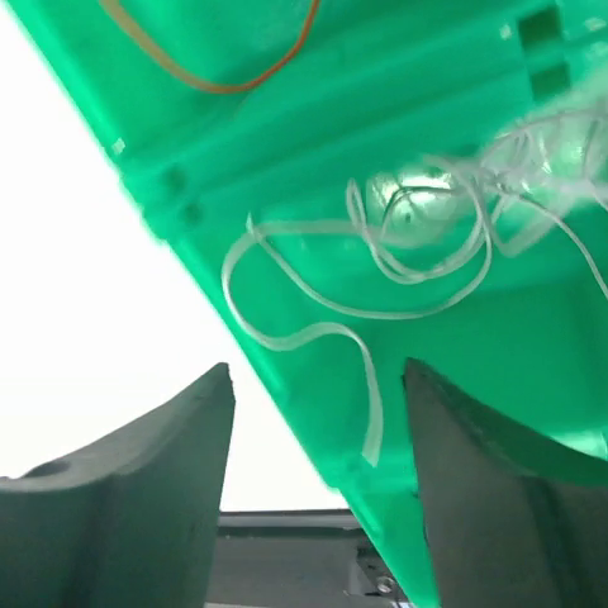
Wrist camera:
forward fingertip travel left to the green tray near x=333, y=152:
2.4 centimetres
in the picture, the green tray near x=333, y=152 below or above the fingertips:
Above
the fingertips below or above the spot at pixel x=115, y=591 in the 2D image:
Above
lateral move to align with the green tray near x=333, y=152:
Right by 0.4 centimetres
